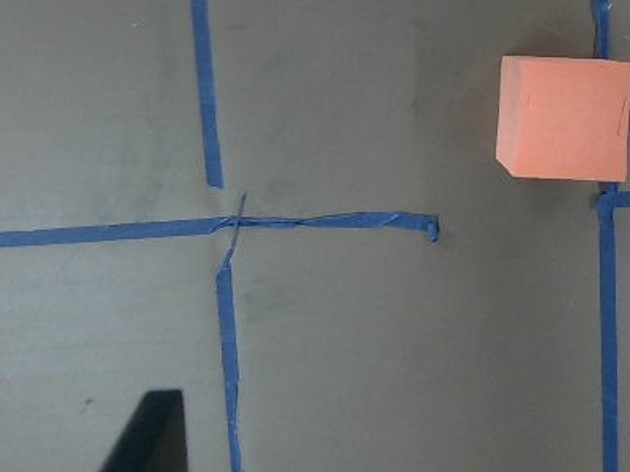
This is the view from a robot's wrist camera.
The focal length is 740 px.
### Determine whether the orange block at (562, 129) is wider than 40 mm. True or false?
true

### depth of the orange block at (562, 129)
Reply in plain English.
Measured from the camera, the orange block at (562, 129) is 38.4 cm away.

